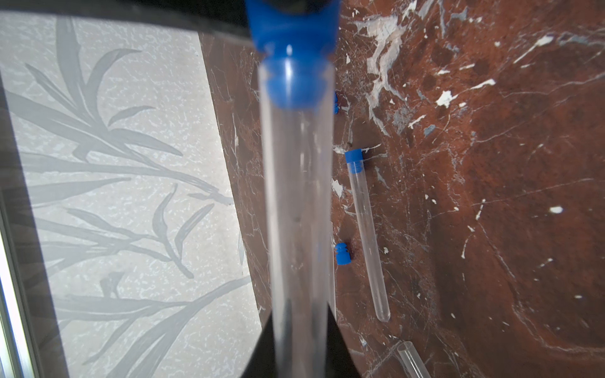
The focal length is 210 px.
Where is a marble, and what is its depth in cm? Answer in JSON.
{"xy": [471, 83], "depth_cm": 13.1}
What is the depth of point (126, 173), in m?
0.464
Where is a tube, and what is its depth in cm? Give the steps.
Location: (354, 156)
Opposite edges: (352, 150), (383, 321)
Span in pixels = √((383 - 352)² + (321 - 150)²) = 174 px
Physical span ≈ 16.1 cm
Depth = focal length × physical span / span in pixels = 210 × 16.1 / 174 = 19.4 cm
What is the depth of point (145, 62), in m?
0.501
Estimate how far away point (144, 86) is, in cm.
49.6
